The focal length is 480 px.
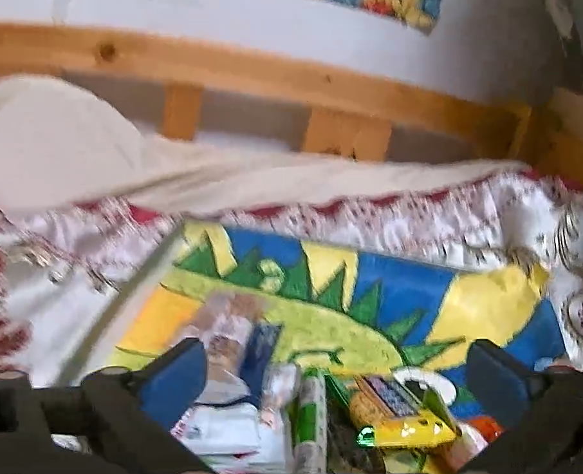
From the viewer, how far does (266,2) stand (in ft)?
1.939

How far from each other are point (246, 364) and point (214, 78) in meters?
0.395

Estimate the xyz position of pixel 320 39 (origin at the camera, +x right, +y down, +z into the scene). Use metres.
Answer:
(0.037, -0.275, 0.627)

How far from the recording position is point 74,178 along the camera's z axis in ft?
1.511

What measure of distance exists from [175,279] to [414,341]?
217 millimetres

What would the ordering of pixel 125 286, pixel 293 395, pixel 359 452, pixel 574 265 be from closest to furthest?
pixel 359 452 < pixel 293 395 < pixel 125 286 < pixel 574 265

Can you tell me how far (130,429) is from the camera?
76mm

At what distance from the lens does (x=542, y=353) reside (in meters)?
0.346

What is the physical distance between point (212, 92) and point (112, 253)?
0.257 m

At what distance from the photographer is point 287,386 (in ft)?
0.999

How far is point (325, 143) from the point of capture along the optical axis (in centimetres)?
62.9

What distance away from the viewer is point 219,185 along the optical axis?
0.512 metres

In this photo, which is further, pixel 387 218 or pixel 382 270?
pixel 387 218

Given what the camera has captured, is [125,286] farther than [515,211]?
No

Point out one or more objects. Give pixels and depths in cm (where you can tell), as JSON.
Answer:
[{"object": "yellow packet", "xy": [397, 417], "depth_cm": 25.2}, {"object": "shallow tray", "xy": [127, 298], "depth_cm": 36.0}, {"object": "green-and-white stick pack", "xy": [311, 417], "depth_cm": 25.6}, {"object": "clear-wrapped pastry", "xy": [230, 337]}]

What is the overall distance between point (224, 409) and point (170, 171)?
31.8 cm

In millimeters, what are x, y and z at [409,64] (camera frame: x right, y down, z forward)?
(172, -256, 662)

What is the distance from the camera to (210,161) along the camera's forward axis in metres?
0.534
